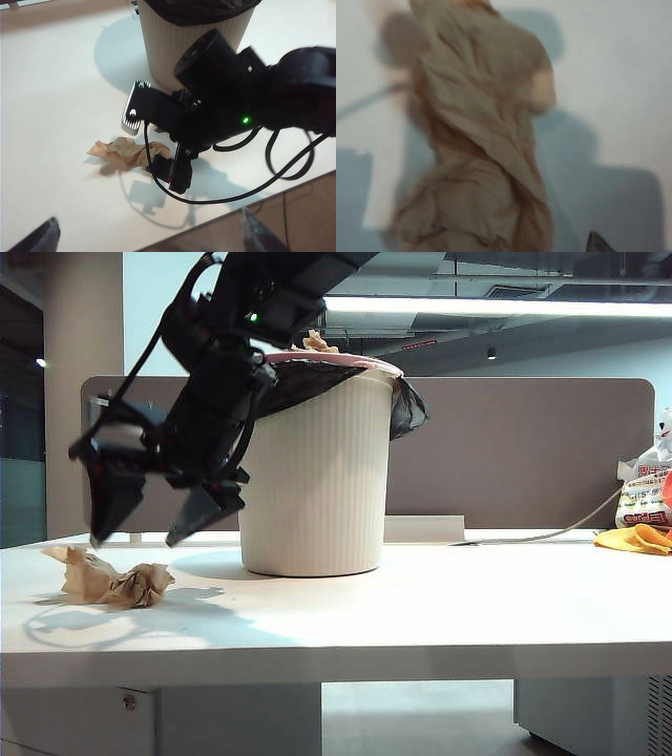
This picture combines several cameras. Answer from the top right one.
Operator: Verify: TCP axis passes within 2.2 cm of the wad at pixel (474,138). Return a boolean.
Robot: True
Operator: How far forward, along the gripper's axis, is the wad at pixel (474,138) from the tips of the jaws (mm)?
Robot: 49 mm.
